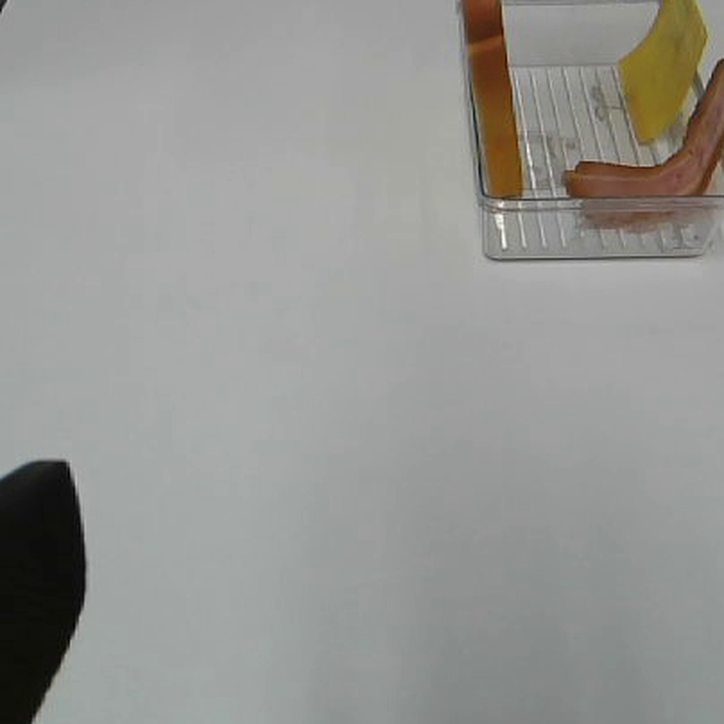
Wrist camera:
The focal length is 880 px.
Measured against the claw, the bacon strip @ (685, 176) lies right.
